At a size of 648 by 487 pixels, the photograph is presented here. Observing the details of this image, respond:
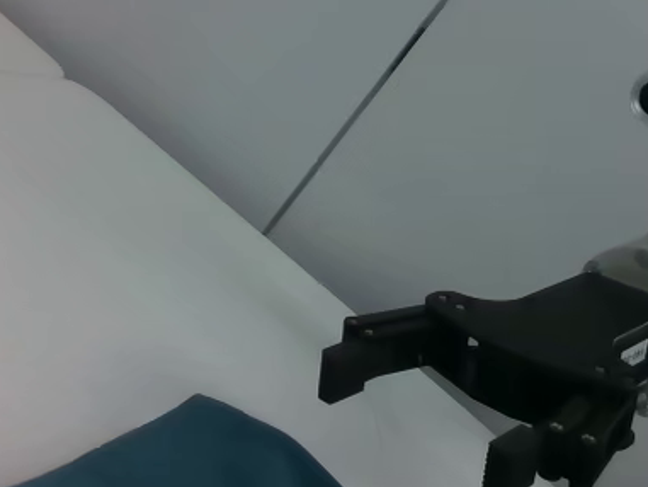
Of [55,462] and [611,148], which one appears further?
[611,148]

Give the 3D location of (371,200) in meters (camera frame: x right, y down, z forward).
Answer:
(0.039, -0.035, 0.843)

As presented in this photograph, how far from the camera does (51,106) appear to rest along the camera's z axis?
0.756 m

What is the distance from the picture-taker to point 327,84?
839 mm

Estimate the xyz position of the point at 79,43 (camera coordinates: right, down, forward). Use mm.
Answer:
(-212, -173, 891)

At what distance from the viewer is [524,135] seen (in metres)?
0.804

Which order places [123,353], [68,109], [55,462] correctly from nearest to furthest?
1. [55,462]
2. [123,353]
3. [68,109]

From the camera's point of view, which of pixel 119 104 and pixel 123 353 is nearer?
pixel 123 353

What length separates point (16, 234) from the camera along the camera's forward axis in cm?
54.4

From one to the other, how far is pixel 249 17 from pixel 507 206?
261 millimetres

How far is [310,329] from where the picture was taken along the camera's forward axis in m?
0.721

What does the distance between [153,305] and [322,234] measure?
0.295 m

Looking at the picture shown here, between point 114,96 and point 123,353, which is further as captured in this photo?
point 114,96

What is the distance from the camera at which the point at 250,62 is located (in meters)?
0.853

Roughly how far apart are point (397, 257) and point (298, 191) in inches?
3.88

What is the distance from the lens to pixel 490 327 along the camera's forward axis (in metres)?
0.387

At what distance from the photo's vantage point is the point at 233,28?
0.853m

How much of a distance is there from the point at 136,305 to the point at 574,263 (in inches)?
14.97

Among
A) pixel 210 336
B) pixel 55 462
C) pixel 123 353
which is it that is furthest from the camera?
pixel 210 336

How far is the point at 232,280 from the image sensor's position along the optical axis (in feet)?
2.291

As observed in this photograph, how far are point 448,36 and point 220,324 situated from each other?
323mm

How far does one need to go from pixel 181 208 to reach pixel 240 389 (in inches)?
8.72

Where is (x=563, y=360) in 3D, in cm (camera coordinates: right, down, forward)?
(8.4, 4.1, 36.6)
